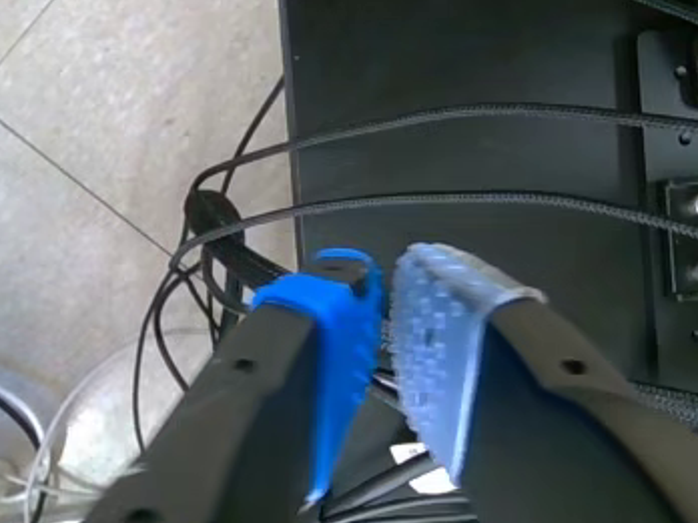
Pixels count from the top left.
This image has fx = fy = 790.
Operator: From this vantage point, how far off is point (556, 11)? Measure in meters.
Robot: 0.355 m
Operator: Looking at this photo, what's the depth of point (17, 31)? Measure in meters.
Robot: 0.774 m
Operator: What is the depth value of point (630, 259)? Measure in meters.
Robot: 0.369 m
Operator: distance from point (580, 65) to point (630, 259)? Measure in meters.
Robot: 0.092 m
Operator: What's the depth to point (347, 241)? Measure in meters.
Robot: 0.350 m
